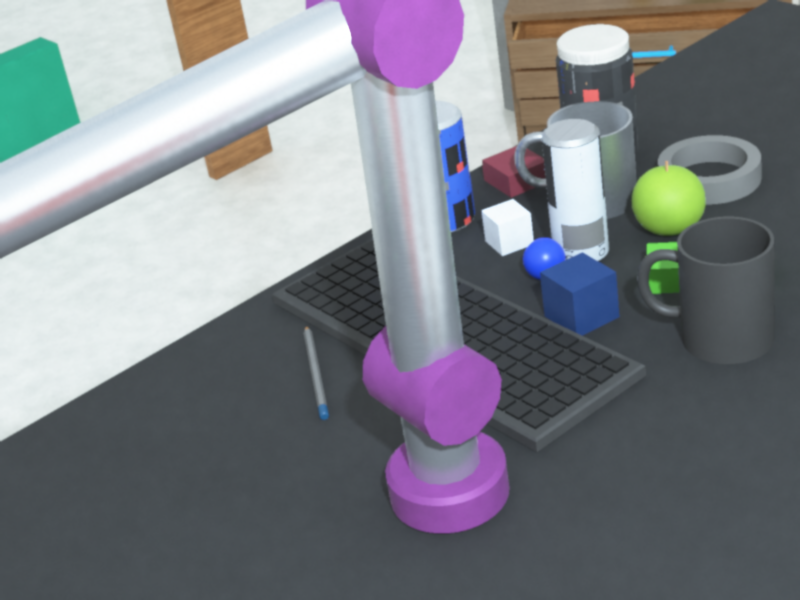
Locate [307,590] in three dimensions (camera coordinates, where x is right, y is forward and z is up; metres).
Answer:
(-0.068, 1.062, -0.213)

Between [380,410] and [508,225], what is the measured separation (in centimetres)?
26.7

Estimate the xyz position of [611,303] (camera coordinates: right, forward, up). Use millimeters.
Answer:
(188, 1286, -3)

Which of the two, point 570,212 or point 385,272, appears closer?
point 385,272

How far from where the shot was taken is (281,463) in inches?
46.94

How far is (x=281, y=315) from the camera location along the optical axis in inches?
54.47

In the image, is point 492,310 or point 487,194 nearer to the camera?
point 492,310

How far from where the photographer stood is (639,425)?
1.17 m

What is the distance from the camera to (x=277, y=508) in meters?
1.15

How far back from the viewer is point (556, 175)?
4.358ft

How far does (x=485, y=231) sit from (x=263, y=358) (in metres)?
0.27

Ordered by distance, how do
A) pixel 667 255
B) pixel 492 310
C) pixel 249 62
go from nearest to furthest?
pixel 249 62 → pixel 667 255 → pixel 492 310

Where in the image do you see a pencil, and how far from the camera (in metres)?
(316, 374), 1.279 metres

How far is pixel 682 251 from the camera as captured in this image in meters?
1.19

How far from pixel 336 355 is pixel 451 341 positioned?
0.30 metres

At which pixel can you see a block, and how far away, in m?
(507,227), 1.404 m

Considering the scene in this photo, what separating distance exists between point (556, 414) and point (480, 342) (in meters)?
0.13

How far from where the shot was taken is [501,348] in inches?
49.40

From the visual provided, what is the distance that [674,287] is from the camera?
4.317ft
